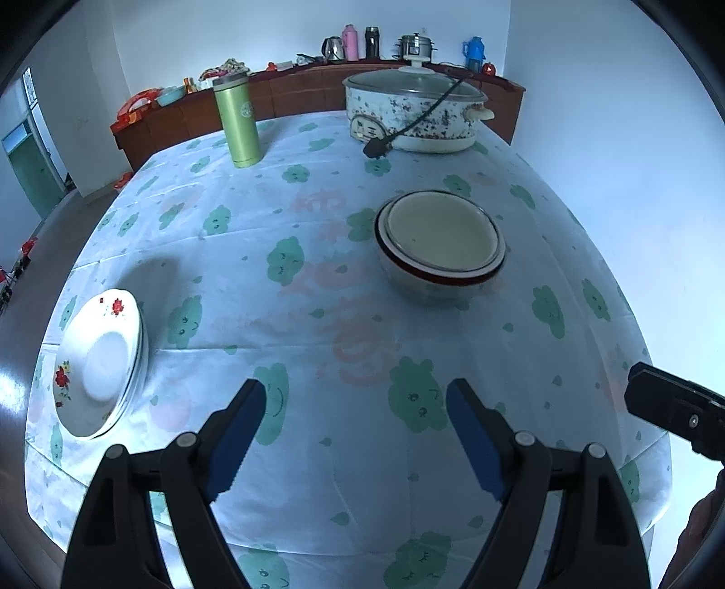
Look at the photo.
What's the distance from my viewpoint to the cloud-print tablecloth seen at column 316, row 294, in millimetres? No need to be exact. 274
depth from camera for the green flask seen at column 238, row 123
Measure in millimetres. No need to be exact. 363
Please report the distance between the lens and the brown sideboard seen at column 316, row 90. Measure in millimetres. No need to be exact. 1569
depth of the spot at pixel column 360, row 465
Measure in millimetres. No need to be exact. 188
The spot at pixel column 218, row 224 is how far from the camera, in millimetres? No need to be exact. 345
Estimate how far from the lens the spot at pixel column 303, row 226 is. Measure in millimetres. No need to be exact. 330
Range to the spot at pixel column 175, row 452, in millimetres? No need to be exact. 62
